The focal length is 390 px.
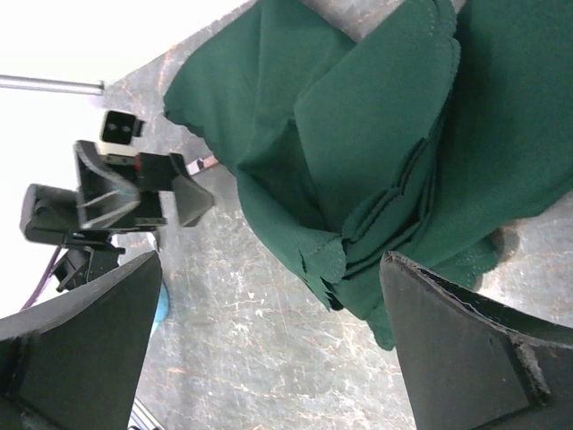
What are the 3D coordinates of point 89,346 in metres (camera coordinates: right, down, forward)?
(-0.047, 0.031, 0.090)

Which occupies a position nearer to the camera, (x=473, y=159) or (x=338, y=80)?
(x=473, y=159)

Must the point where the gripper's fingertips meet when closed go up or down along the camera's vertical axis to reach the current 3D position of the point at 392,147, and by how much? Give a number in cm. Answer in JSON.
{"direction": "up", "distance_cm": 6.2}

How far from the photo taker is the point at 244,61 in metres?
0.42

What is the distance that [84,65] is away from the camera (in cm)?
74.7

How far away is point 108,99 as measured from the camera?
801 mm

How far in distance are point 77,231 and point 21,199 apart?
445mm

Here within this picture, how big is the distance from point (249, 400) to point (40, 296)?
0.31 m

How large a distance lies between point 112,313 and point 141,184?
38.9cm

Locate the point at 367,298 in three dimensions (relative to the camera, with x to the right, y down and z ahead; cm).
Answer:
(5.6, 5.8, 26.8)

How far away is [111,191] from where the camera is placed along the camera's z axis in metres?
0.39

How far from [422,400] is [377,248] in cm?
10.8

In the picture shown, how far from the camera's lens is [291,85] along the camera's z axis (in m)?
0.35

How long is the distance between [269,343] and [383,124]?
320 mm

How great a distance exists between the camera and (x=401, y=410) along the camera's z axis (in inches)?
13.61

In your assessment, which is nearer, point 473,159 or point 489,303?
point 489,303

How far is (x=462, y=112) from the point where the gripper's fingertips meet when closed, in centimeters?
15.8

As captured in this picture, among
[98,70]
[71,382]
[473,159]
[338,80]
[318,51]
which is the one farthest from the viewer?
[98,70]

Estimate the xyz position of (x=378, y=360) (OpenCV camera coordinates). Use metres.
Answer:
(0.084, 0.134, 0.358)

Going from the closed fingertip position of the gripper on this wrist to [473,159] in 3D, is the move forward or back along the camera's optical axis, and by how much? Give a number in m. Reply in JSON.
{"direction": "forward", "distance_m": 0.081}

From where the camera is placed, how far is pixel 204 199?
44.1 cm

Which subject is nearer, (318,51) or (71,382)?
(71,382)

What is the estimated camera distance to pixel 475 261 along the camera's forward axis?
0.27m

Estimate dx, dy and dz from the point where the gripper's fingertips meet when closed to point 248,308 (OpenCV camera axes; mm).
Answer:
(-43, 105, 355)

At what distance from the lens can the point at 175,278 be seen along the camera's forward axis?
65.9cm

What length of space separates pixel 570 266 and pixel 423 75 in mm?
148

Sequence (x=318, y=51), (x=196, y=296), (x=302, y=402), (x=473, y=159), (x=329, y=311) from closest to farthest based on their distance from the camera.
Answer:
(x=473, y=159) < (x=318, y=51) < (x=329, y=311) < (x=302, y=402) < (x=196, y=296)
